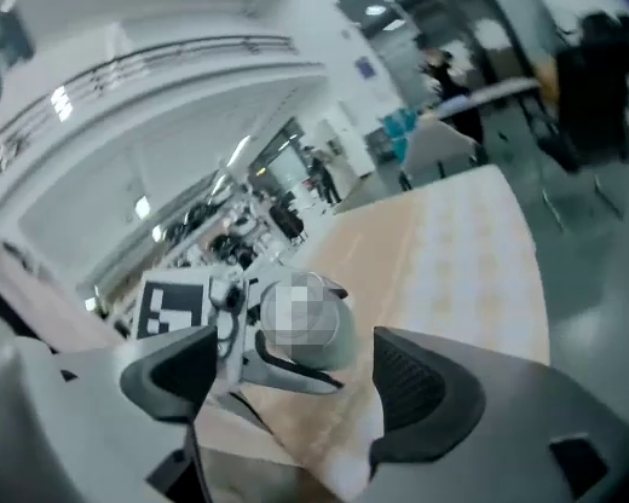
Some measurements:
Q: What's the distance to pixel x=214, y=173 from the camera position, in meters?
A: 1.845 m
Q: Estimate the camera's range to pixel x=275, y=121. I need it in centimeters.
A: 431.6 cm
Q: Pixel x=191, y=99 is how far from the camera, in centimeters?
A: 136.9 cm
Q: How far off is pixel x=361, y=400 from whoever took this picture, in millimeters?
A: 217 mm
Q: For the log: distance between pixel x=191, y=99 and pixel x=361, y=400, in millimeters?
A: 2632 mm
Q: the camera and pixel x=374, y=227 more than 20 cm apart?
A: Yep
